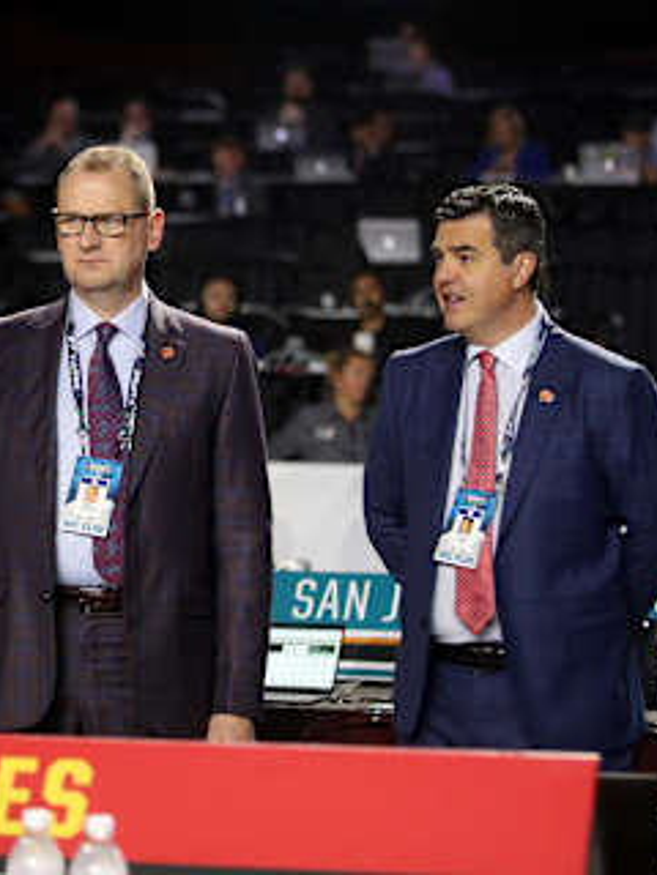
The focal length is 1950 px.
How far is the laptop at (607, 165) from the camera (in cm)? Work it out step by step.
Opposite edges: (576, 162), (638, 162)
Real span ≈ 37.1 cm
Span in pixels = 638 - 576 = 62 px
Depth = focal length · real span / span in pixels = 1950 · 37.1 / 62 = 1166.9 cm
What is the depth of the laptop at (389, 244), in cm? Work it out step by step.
Opposite edges: (357, 241), (422, 241)
Real span ≈ 36.5 cm
Span in pixels = 422 - 357 = 65 px
Depth = focal length · real span / span in pixels = 1950 · 36.5 / 65 = 1095.0 cm
